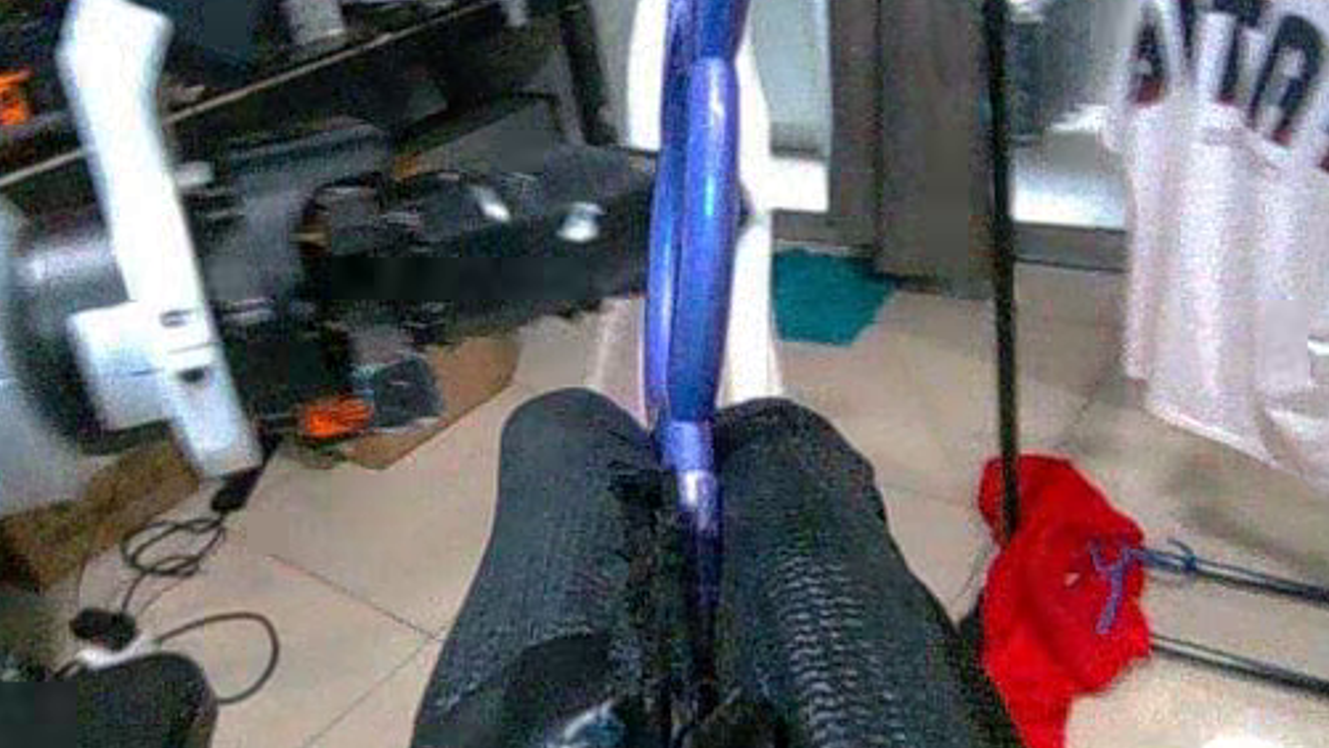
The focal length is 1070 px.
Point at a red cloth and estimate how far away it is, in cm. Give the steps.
Position in the image: (1049, 595)
Edge pixels: (986, 624), (1145, 616)
Span in pixels = sqrt((1145 - 986)^2 + (624 - 616)^2) = 159 px
True span ≈ 15.6 cm
Distance = focal length * true span / span in pixels = 1070 * 15.6 / 159 = 105.0 cm
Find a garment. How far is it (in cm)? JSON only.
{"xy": [1271, 118], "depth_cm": 84.6}
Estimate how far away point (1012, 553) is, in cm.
115.1
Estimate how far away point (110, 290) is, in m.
0.180
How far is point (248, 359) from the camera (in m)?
0.183
